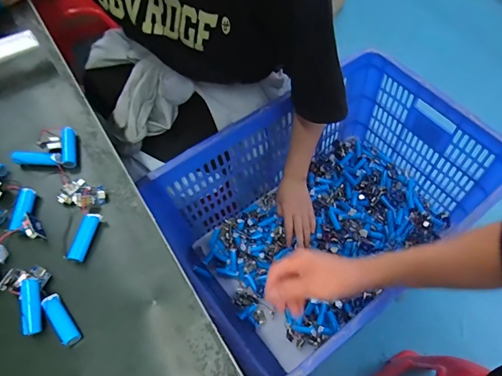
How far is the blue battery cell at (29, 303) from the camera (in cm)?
33.2
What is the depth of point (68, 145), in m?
0.414
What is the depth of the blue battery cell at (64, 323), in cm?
33.3
